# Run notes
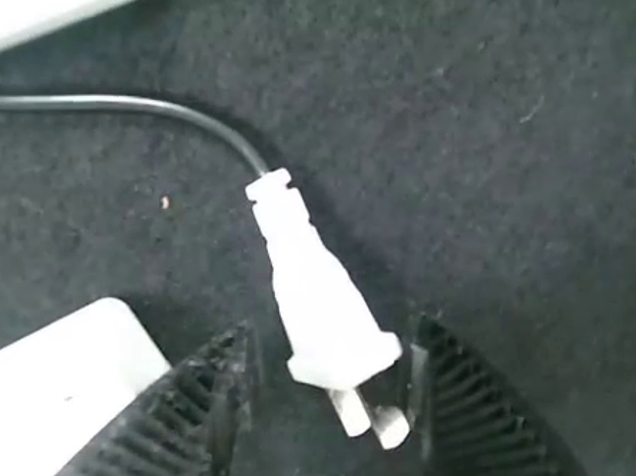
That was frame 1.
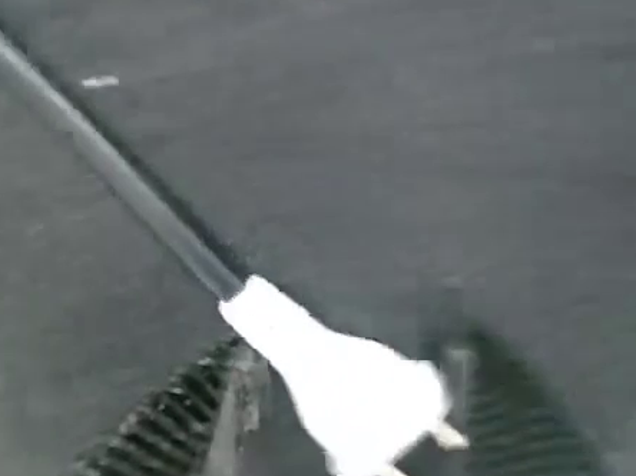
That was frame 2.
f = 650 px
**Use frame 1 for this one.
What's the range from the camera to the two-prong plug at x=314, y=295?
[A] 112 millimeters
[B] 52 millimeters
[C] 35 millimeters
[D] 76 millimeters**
A

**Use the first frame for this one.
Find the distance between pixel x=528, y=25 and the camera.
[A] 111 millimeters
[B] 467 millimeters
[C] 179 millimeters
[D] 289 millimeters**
A

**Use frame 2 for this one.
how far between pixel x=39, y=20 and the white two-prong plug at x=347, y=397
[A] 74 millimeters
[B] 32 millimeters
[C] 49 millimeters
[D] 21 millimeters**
A

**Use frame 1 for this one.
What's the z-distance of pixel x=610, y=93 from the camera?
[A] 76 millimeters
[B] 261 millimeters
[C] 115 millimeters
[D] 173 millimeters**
C

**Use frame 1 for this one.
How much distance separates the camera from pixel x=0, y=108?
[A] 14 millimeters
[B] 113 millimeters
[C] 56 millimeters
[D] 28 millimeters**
B

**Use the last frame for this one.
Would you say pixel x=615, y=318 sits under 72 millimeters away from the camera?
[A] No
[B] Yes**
A

